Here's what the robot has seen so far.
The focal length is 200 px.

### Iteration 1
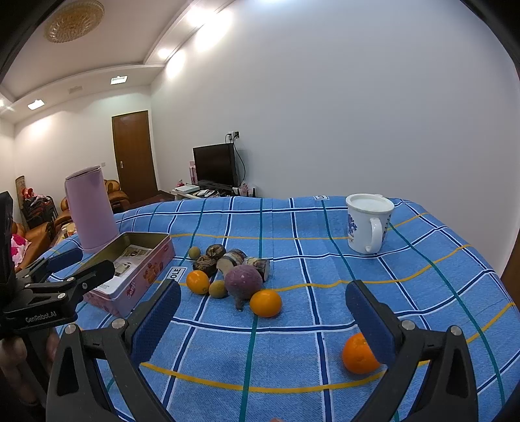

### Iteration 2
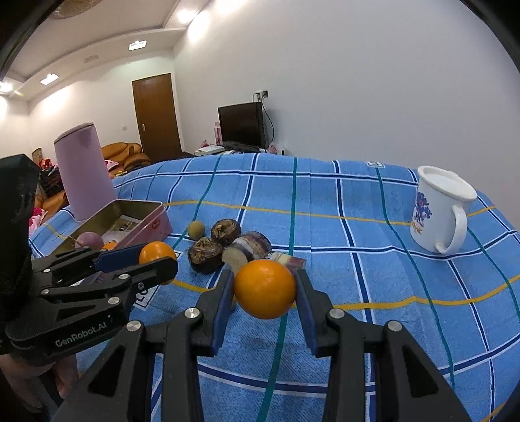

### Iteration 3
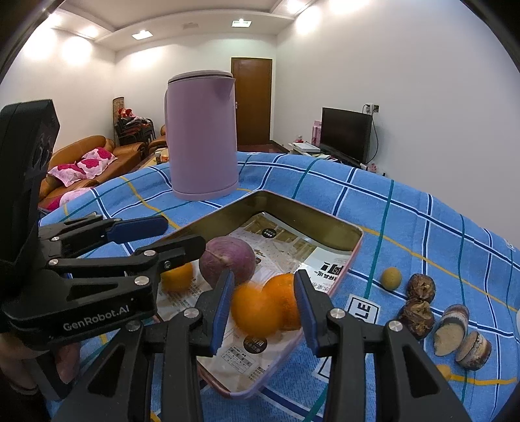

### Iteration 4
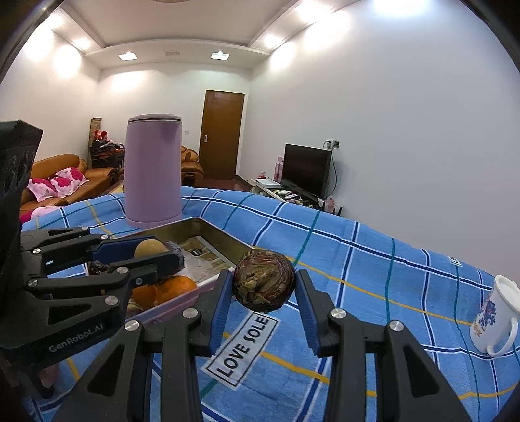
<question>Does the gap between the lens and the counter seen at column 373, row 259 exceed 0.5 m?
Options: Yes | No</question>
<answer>No</answer>
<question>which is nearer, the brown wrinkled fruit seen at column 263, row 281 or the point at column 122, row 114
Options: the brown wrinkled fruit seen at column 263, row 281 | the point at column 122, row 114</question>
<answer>the brown wrinkled fruit seen at column 263, row 281</answer>
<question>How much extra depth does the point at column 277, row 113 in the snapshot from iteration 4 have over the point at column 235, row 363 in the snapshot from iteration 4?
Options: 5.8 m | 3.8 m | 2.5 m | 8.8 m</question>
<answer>2.5 m</answer>
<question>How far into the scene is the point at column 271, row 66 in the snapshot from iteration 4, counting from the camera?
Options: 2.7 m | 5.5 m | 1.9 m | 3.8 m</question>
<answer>2.7 m</answer>
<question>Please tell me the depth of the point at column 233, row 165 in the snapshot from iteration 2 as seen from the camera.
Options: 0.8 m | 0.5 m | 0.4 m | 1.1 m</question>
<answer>0.4 m</answer>
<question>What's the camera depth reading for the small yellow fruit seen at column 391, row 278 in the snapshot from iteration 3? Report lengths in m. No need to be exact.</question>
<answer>0.2 m</answer>
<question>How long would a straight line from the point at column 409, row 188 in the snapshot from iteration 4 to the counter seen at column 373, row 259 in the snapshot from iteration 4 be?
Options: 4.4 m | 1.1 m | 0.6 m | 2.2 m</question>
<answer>1.1 m</answer>
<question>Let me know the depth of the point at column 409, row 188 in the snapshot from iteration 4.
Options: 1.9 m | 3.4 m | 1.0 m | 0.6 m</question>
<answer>1.0 m</answer>
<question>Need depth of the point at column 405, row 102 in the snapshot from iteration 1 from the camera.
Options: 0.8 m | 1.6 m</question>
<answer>0.8 m</answer>
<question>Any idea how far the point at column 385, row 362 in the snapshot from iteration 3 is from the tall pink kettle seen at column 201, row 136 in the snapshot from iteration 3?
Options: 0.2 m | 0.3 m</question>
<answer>0.3 m</answer>
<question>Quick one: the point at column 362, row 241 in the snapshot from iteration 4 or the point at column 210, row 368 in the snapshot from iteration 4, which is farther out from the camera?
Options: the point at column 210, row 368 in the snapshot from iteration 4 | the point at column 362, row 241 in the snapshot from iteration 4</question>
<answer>the point at column 362, row 241 in the snapshot from iteration 4</answer>
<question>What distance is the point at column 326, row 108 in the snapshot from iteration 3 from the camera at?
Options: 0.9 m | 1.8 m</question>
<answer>1.8 m</answer>
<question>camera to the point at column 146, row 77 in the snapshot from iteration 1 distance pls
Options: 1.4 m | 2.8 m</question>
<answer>2.8 m</answer>
